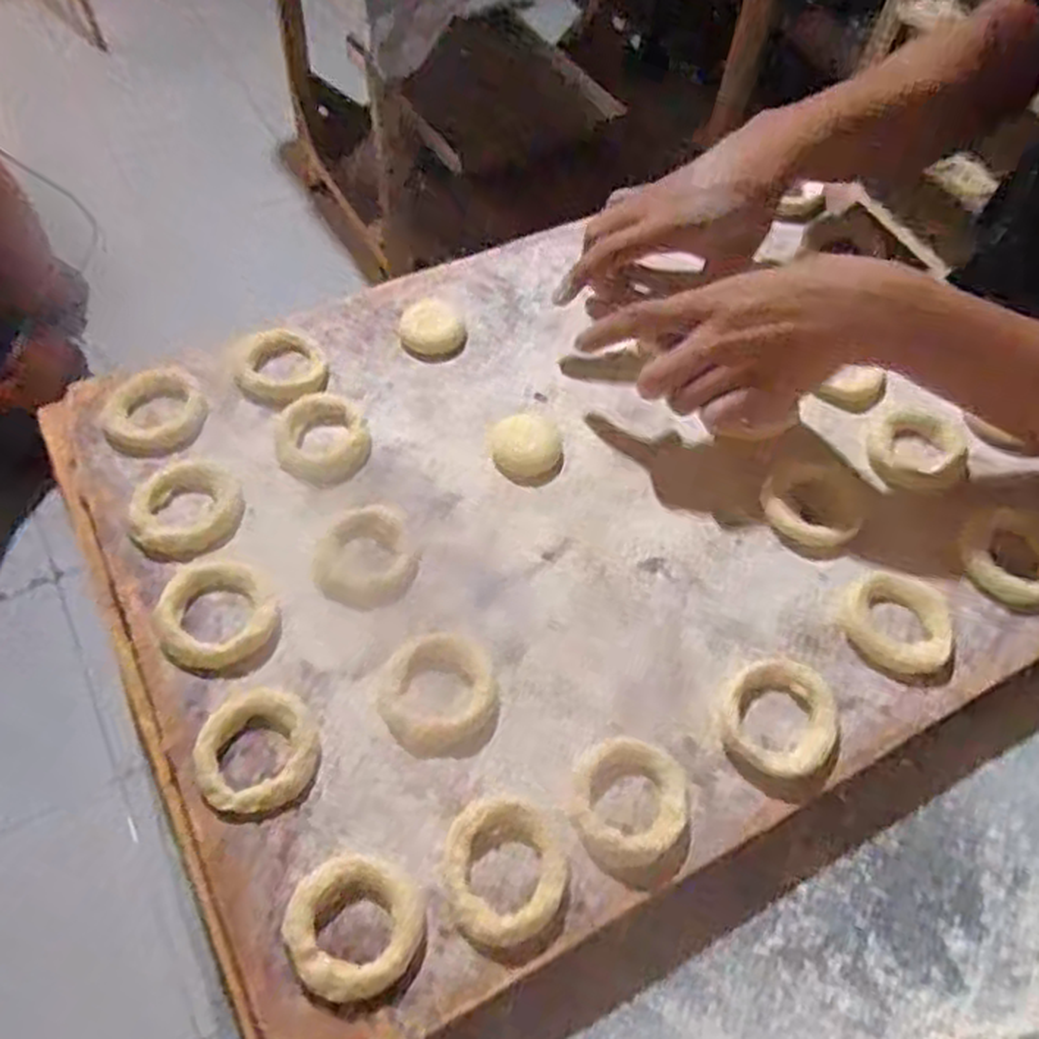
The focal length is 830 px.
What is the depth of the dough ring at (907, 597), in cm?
46.7
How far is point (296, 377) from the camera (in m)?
0.526
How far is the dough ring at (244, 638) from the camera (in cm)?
44.5
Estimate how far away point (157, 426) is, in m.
0.497
